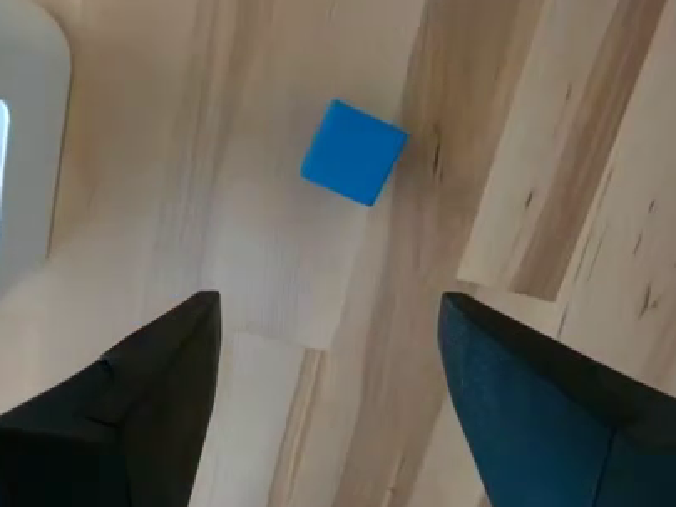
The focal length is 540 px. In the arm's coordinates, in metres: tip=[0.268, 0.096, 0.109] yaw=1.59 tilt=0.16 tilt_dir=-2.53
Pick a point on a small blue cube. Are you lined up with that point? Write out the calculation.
Small blue cube: pixel (358, 144)
Going straight down, the gripper lands at: (342, 208)
Offset right in the picture ≈ 0.006 m
Offset up in the picture ≈ 0.029 m
Picture right, in the arm's axes = (cos(yaw), sin(yaw)) = (cos(1.59), sin(1.59)) = (-0.019, 1.000)
Picture up, in the arm's axes = (-sin(yaw), cos(yaw)) = (-1.000, -0.019)
Move = offset right × picture right + offset up × picture up = 0.006 × (-0.019, 1.000) + 0.029 × (-1.000, -0.019) = (-0.029, 0.005) m
Target = tip + move = (0.268, 0.096) + (-0.029, 0.005) = (0.239, 0.101) m
Length of the move = √((-0.029)² + 0.005²) = 0.029 m
Lined up (within 0.02 m)? 0.029 ≥ 0.02, so no
